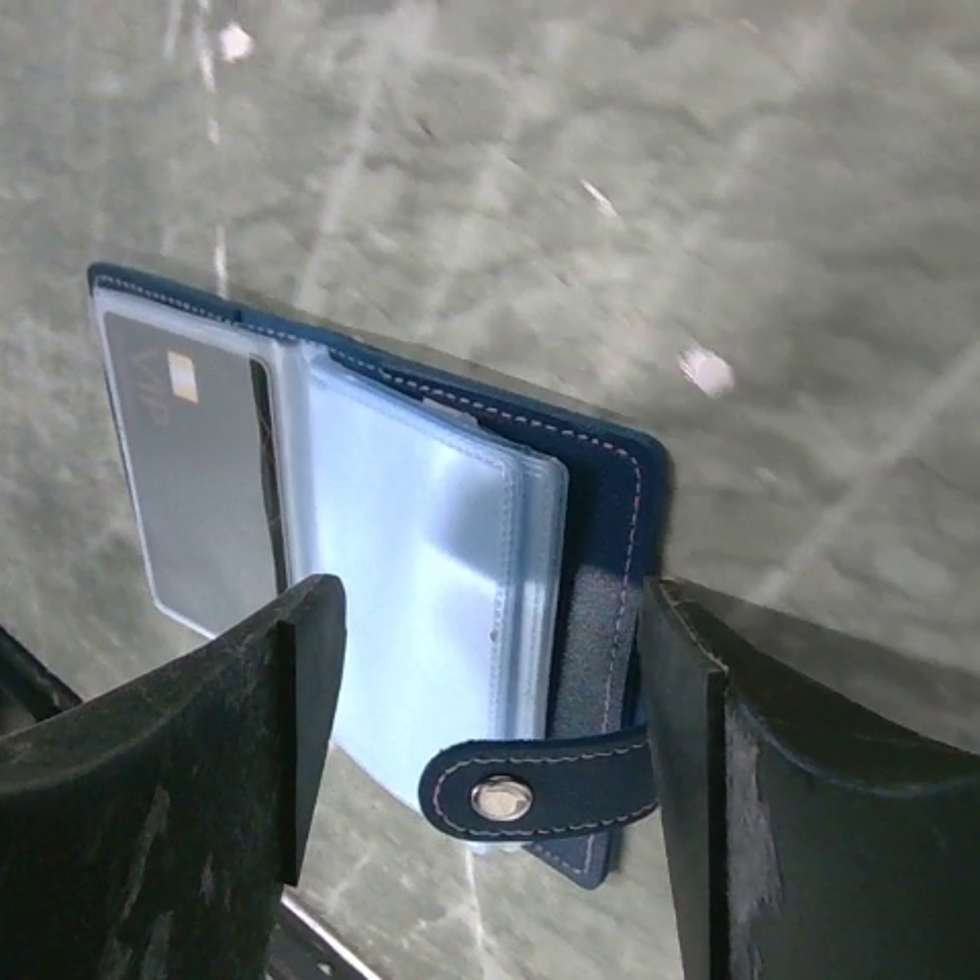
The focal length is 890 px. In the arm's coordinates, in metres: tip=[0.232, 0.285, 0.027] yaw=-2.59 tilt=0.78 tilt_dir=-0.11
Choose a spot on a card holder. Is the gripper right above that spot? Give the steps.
Card holder: at (537, 780)
Where the gripper would land: (523, 577)
Error right in the image ≈ 0.017 m
Error up in the image ≈ -0.024 m
Image right, in the arm's axes = (cos(yaw), sin(yaw)) = (cos(-2.59), sin(-2.59)) = (-0.852, -0.524)
Image up, in the arm's axes = (-sin(yaw), cos(yaw)) = (0.524, -0.852)
Move = error right × image right + error up × image up = 0.017 × (-0.852, -0.524) + (-0.024) × (0.524, -0.852) = (-0.027, 0.012) m
New position = tip + move = (0.232, 0.285) + (-0.027, 0.012) = (0.205, 0.297) m
Distance to move = √((-0.027)² + 0.012²) = 0.030 m
Lined up (within 0.02 m)? 0.030 ≥ 0.02, so no
